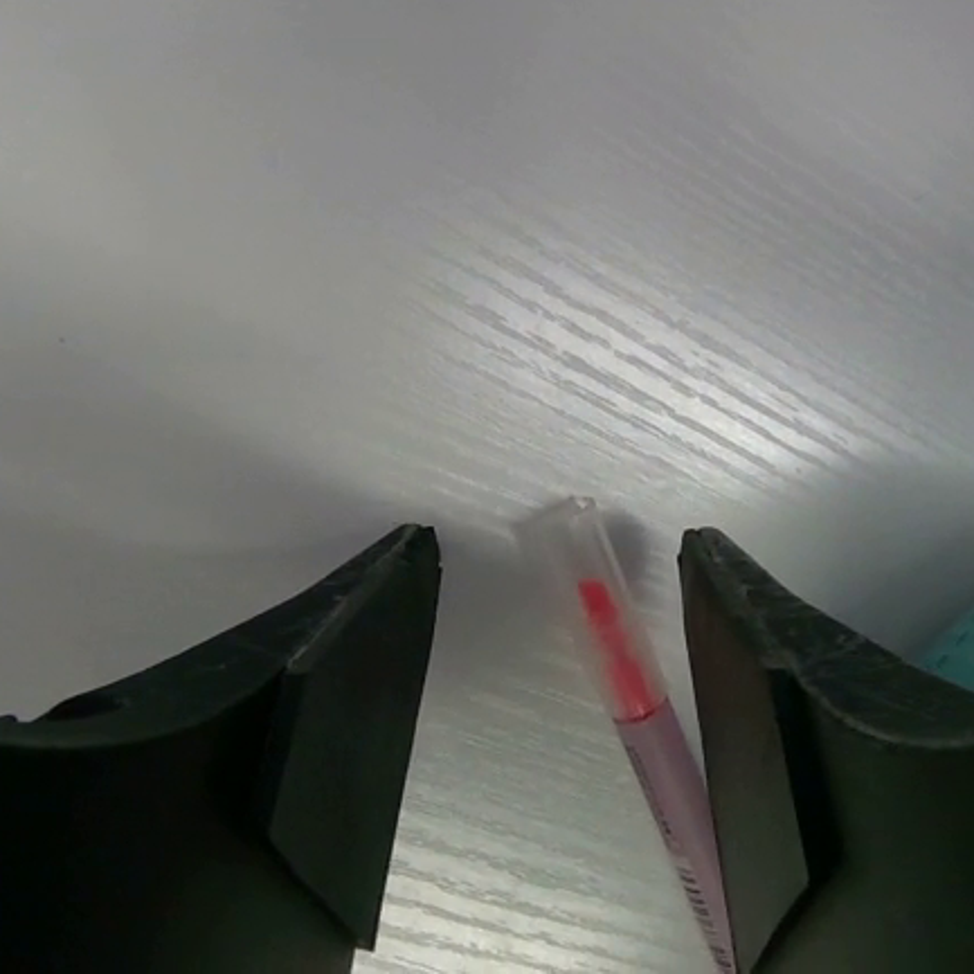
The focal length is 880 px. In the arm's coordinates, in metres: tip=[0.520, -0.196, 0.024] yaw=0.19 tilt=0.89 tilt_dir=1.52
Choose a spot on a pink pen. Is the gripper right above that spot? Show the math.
Pink pen: at (565, 536)
Where the gripper would land: (541, 538)
Error right in the picture ≈ 0.005 m
Error up in the picture ≈ 0.000 m
Picture right, in the arm's axes = (cos(yaw), sin(yaw)) = (cos(0.19), sin(0.19)) = (0.982, 0.189)
Picture up, in the arm's axes = (-sin(yaw), cos(yaw)) = (-0.189, 0.982)
Move = error right * picture right + error up * picture up = 0.005 * (0.982, 0.189) + 0.000 * (-0.189, 0.982) = (0.005, 0.001) m
Goal = tip + move = (0.520, -0.196) + (0.005, 0.001) = (0.525, -0.195) m
Distance to move = sqrt(0.005^2 + 0.001^2) = 0.005 m
Lined up (within 0.02 m)? 0.005 < 0.02, so yes
